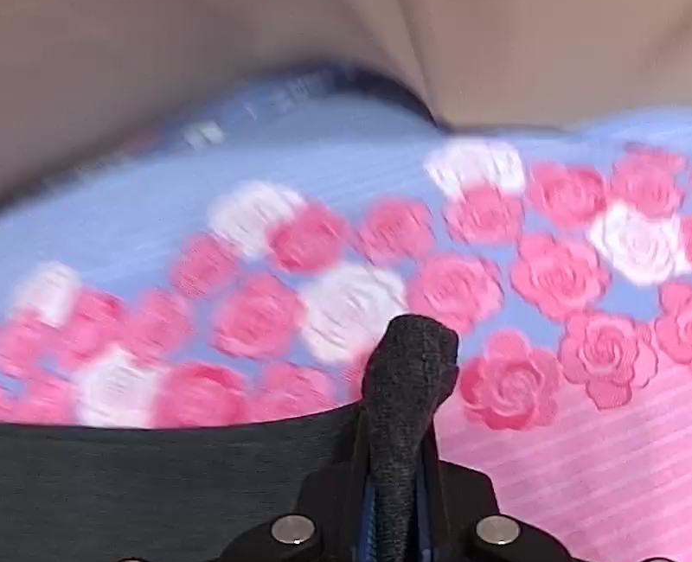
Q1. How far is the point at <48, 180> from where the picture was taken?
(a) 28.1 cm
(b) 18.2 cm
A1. (a) 28.1 cm

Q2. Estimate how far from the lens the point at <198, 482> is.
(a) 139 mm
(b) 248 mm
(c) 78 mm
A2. (a) 139 mm

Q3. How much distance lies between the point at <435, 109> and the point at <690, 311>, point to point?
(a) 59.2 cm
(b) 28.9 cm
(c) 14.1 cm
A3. (c) 14.1 cm

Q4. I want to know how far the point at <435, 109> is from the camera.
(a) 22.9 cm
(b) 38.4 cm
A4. (a) 22.9 cm

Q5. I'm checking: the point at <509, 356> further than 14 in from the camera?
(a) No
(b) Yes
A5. (a) No

